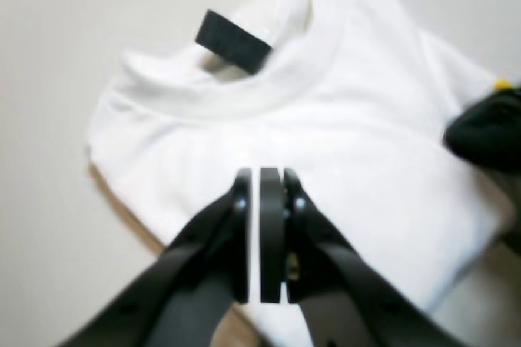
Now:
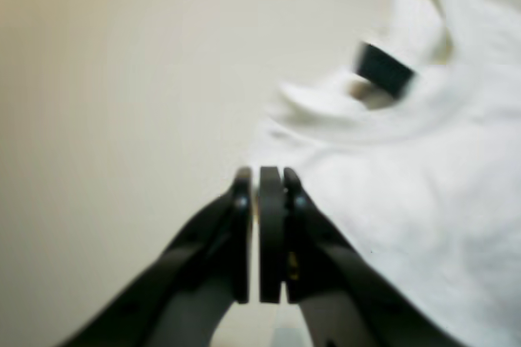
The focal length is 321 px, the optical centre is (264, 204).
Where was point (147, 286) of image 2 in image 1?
on the gripper
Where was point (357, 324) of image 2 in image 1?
on the gripper
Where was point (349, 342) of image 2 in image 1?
on the gripper
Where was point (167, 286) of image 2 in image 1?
on the gripper
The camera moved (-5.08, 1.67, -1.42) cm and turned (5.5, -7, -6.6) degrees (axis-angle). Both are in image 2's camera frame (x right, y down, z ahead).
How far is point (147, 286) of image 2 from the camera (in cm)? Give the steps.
In image 1: it moves with the camera, so can't triangulate
Depth by eye ~ 6.7 cm
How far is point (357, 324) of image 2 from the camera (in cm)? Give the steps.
In image 1: it moves with the camera, so can't triangulate
Depth by eye ~ 6.2 cm
